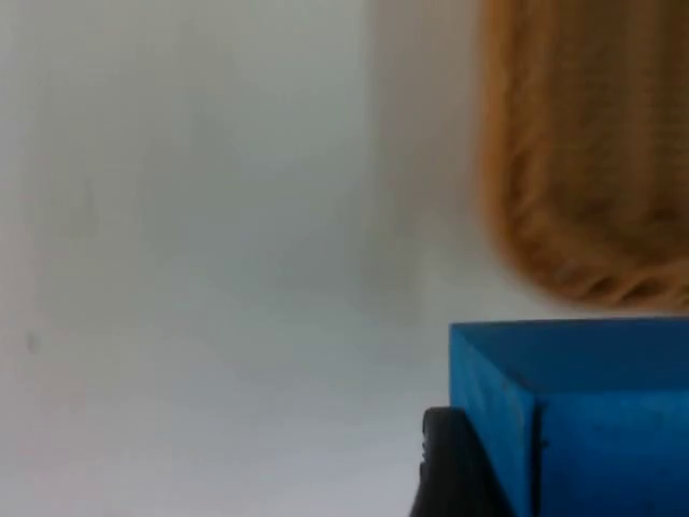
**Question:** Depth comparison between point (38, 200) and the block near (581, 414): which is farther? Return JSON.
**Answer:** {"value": "point (38, 200)"}

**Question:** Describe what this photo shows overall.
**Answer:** A blue, box-shaped object fills the lower right corner, with a dark gripper finger beside it. Above it is part of a brown woven basket with a rounded corner. The rest of the view is a plain, pale surface, and the image is rather blurry.

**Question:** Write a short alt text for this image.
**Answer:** Blue block near a brown woven basket

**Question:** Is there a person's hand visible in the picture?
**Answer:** No, none is visible.

